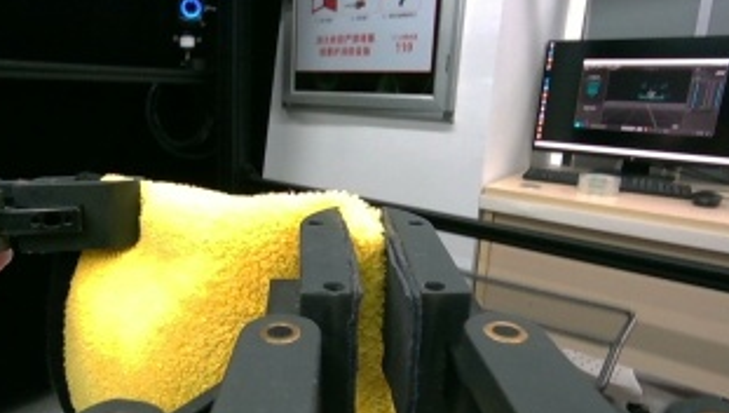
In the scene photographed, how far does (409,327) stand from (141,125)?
157.7cm

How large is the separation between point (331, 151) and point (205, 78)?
0.488 metres

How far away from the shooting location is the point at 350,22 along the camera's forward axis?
5.349ft

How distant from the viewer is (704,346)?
129.7cm

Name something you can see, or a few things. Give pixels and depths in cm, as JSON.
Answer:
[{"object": "yellow towel", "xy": [181, 299], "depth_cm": 13.5}]

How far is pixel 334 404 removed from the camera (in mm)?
77

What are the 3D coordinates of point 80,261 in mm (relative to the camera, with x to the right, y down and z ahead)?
(-104, 20, 177)

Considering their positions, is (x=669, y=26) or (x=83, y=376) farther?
(x=669, y=26)

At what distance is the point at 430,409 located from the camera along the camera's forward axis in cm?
8.3

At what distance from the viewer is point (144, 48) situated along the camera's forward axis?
4.649 ft

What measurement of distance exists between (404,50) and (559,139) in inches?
25.15

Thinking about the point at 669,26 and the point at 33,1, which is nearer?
the point at 33,1

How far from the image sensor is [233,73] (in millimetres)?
1540

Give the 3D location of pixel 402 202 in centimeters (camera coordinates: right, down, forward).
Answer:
(11.5, -1.0, 165.2)

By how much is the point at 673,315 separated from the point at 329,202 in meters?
1.451

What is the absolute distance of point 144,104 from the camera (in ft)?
4.832

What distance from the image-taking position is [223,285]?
12.8 centimetres

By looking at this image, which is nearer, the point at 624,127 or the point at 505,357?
the point at 505,357
